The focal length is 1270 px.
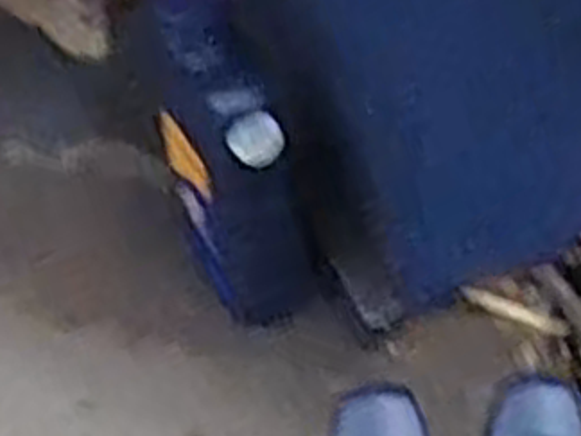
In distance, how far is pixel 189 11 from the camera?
0.771 m

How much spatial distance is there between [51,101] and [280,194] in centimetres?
25.9

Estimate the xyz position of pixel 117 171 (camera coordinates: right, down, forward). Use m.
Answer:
(-0.133, -0.035, 0.998)

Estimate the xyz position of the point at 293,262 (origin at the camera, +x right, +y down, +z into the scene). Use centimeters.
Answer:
(0.2, 3.1, 87.2)

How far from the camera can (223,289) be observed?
871 mm

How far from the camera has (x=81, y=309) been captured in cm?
91.7

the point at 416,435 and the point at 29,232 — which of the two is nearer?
the point at 416,435

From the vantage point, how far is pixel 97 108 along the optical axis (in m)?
1.032

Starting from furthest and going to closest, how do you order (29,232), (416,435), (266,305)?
(29,232) → (266,305) → (416,435)

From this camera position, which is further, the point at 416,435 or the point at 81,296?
the point at 81,296

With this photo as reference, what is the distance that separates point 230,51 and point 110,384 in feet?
0.779

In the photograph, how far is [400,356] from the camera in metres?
0.870

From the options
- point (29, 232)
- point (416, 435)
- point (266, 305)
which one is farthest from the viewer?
point (29, 232)

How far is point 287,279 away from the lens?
870 mm

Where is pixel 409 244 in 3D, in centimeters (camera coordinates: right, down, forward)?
(8.3, 1.9, 88.7)

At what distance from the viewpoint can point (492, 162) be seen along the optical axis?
2.899ft

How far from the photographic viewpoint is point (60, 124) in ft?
3.345

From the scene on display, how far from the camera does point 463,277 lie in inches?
35.16

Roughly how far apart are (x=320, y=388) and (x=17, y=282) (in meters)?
0.232

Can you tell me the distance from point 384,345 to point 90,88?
34.0 centimetres

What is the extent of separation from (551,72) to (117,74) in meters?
0.367

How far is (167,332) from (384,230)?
0.539ft
